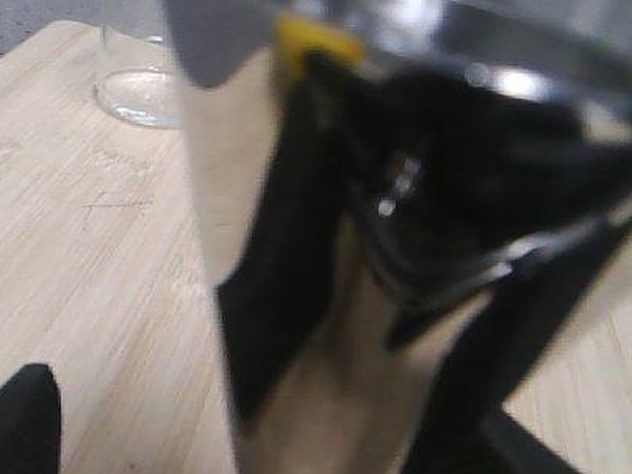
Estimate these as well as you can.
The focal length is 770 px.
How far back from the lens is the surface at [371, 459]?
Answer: ~8.4 cm
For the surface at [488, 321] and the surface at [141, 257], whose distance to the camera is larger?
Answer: The surface at [141, 257]
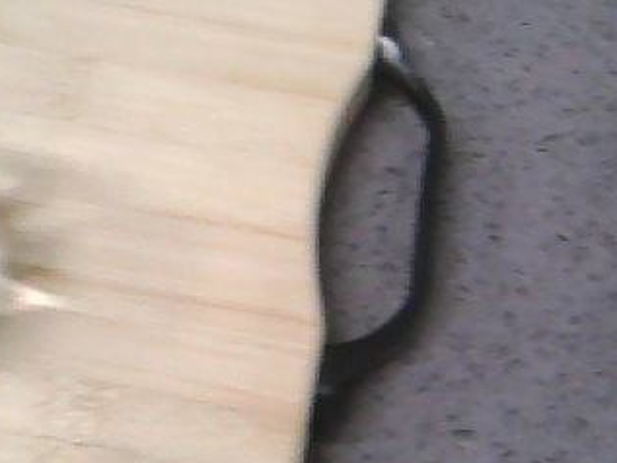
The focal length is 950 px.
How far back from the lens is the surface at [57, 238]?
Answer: ~20.7 cm
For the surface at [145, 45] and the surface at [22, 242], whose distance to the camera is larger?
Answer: The surface at [145, 45]
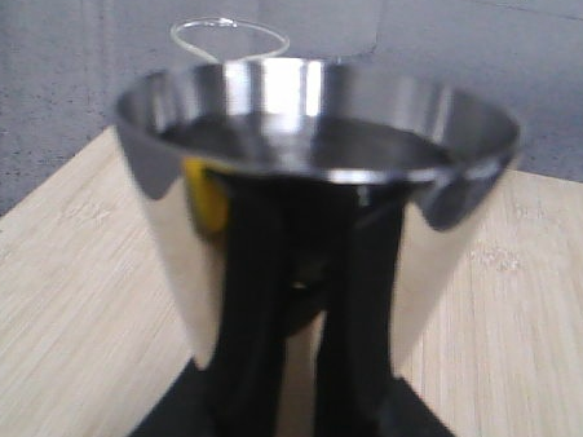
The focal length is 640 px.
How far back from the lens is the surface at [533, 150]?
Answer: ~39.9 cm
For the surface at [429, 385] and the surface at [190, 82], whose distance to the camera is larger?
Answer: The surface at [429, 385]
